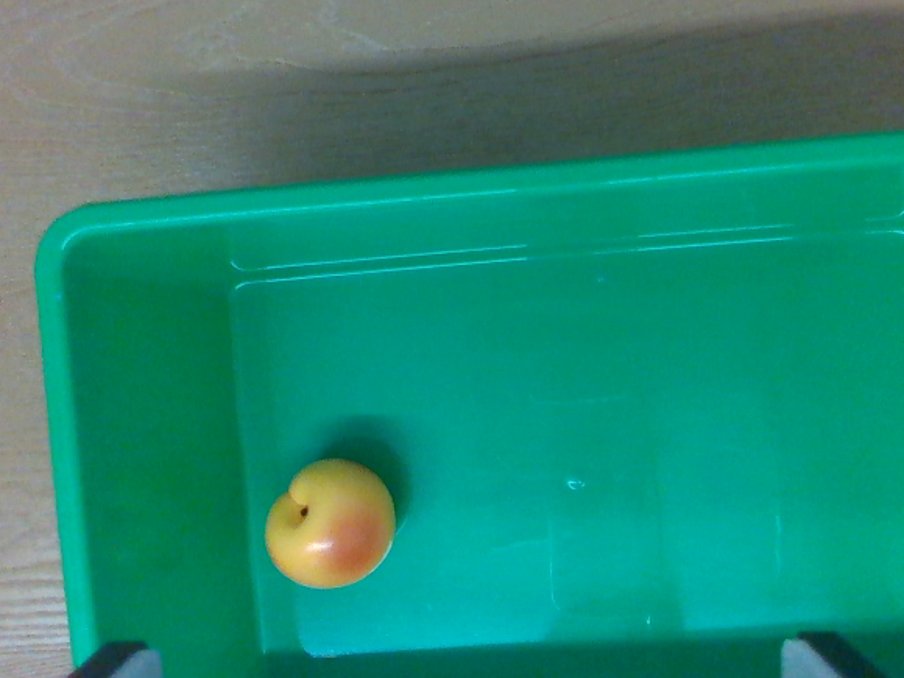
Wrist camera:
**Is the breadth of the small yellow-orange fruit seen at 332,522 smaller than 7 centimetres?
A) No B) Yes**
B)

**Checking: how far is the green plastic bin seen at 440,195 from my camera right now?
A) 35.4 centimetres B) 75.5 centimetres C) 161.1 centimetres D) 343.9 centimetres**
A)

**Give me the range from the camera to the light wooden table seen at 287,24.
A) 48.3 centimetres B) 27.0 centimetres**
A)

